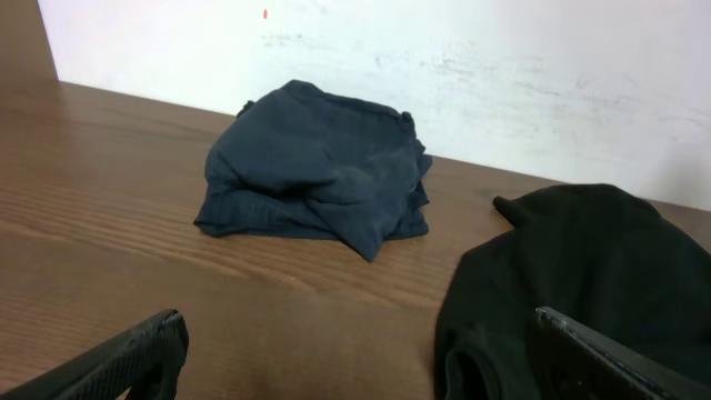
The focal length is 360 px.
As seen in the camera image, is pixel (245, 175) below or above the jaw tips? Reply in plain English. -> Pixel (245, 175) appears above the jaw tips in the camera image.
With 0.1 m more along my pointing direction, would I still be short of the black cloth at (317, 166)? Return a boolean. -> true
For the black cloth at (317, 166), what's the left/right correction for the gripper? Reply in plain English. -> Lining my fingers up with the black cloth at (317, 166) takes a sideways move of 0.039 m left.
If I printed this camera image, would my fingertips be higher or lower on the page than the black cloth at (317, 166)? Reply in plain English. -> In the camera image, the fingertips appear lower than the black cloth at (317, 166).
